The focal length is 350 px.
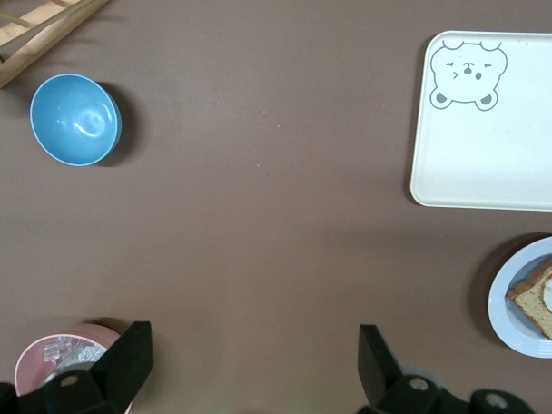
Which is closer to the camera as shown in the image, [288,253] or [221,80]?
[221,80]

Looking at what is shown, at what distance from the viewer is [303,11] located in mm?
533

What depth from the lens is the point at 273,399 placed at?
667 millimetres

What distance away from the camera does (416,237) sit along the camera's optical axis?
59.5cm

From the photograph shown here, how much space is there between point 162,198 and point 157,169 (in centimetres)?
5.0

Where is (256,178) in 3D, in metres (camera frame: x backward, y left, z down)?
(-0.586, 0.032, -0.047)

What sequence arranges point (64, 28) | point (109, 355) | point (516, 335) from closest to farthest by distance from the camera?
point (109, 355) < point (64, 28) < point (516, 335)

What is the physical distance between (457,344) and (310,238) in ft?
1.102

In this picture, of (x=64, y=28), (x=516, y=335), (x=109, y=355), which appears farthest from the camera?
(x=516, y=335)

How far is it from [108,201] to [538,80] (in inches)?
28.30

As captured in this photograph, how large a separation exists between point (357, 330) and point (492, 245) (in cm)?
27.5

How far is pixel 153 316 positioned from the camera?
0.644 m

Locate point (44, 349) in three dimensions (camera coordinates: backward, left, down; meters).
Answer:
(-0.605, 0.401, 0.248)

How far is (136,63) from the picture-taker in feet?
1.831

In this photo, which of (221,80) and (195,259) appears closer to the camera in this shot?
(221,80)

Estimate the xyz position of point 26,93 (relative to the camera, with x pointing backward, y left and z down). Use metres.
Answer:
(-0.575, 0.408, -0.187)

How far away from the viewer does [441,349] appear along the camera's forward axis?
633 millimetres

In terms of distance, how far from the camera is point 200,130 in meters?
0.575

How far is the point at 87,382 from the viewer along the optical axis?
104 mm

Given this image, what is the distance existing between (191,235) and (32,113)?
0.300 meters

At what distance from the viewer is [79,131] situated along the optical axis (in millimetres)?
567

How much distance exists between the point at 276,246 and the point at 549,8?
54.7 centimetres

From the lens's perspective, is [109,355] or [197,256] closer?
[109,355]
